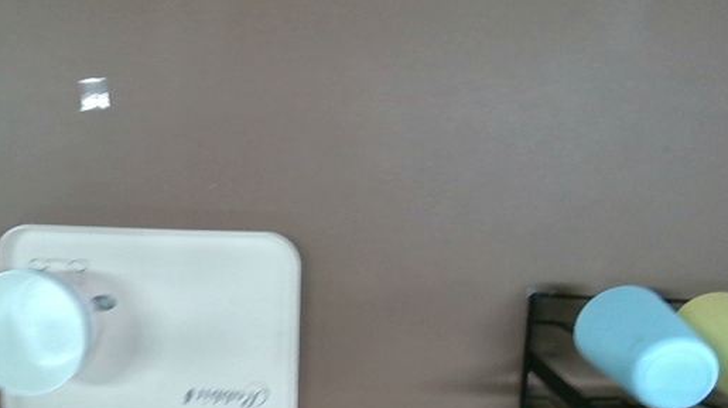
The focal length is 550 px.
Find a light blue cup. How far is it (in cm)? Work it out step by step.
Position in the image: (632, 335)
Edges: (593, 298), (698, 403)
Apparent size = sqrt((698 - 593)**2 + (403 - 298)**2) = 148 px
True size ~ 10.5 cm
Depth = focal length * true size / apparent size = 550 * 10.5 / 148 = 39.0 cm
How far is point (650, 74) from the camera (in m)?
0.498
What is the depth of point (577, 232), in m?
0.523
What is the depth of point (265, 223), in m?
0.538
